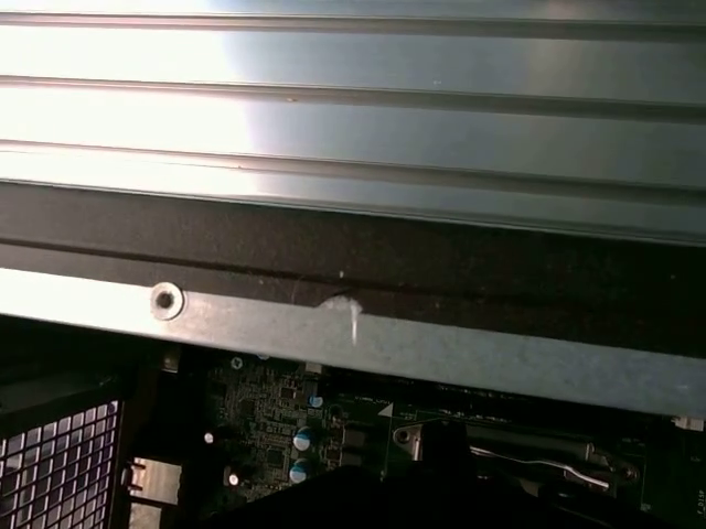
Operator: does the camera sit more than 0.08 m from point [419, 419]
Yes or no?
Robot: yes
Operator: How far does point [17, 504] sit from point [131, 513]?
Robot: approximately 0.06 m
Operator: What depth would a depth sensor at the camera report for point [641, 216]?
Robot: approximately 0.20 m
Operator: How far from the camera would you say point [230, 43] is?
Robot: approximately 0.24 m
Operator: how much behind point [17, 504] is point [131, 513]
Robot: approximately 0.05 m
